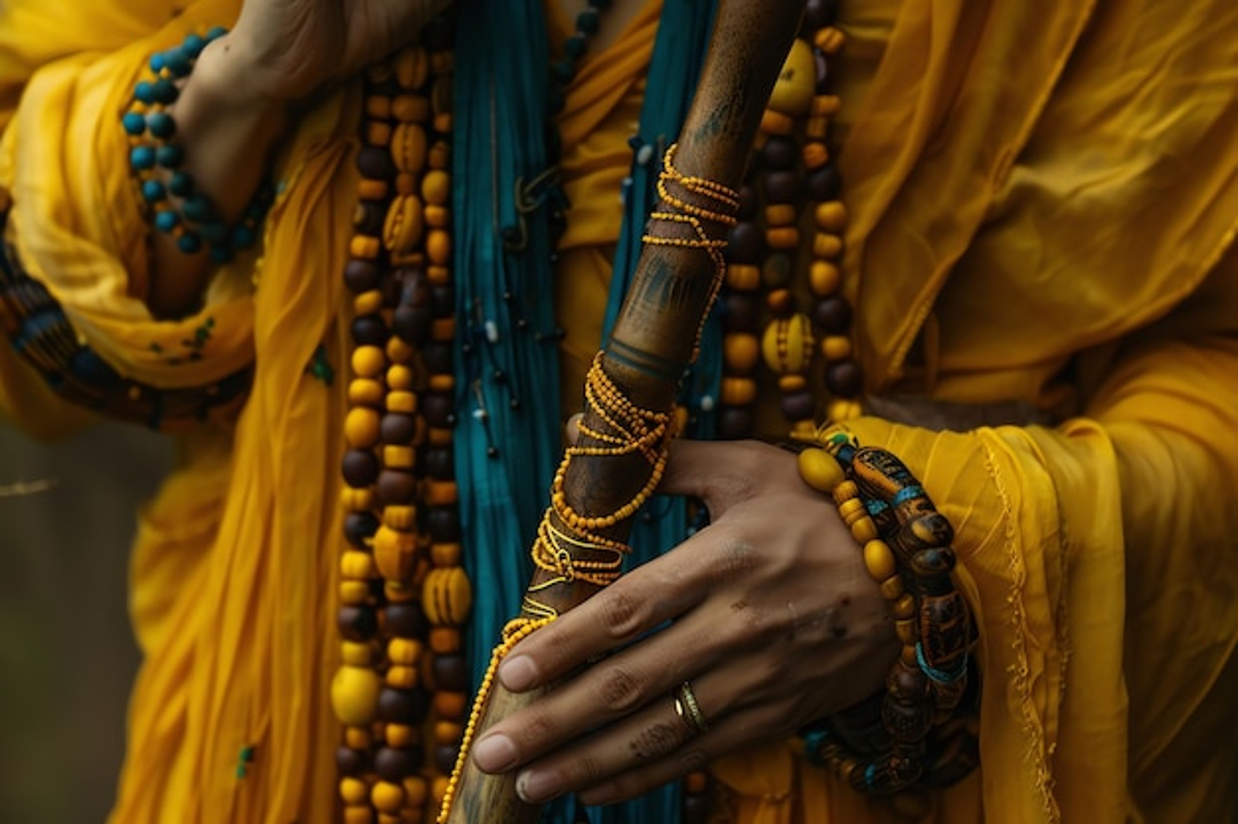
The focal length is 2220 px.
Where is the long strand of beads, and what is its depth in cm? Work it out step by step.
Pixel: (440, 455)
Edges: (440, 28), (440, 805)
Apparent span = 805 − 28 = 777 px
Actual span ≈ 22.4 cm
Depth = focal length × actual span / apparent span = 2220 × 22.4 / 777 = 64.0 cm
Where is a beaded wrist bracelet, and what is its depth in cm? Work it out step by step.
Pixel: (922, 625)
Edges: (879, 451), (914, 787)
Apparent span = √((914 − 879)² + (787 − 451)²) = 338 px
Actual span ≈ 8.8 cm
Depth = focal length × actual span / apparent span = 2220 × 8.8 / 338 = 57.8 cm
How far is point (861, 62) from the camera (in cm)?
62.7
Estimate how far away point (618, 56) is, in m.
0.633
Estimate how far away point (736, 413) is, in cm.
63.0
